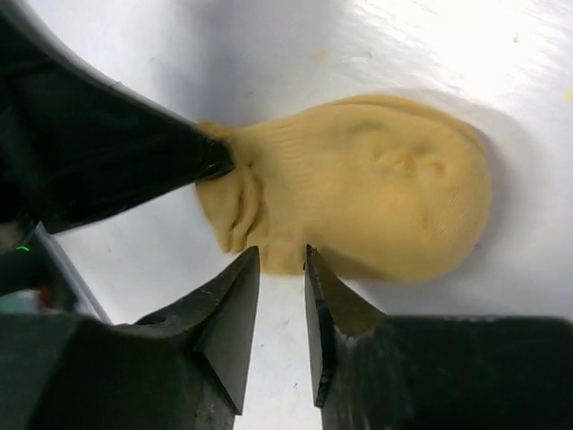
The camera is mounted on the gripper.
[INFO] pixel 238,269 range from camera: 11.6 centimetres.
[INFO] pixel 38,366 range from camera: 3.2 centimetres.
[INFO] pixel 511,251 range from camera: 12.2 centimetres.
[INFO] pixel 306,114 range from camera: 14.8 centimetres.
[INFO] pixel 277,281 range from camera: 19.2 centimetres.
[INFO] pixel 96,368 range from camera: 3.6 centimetres.
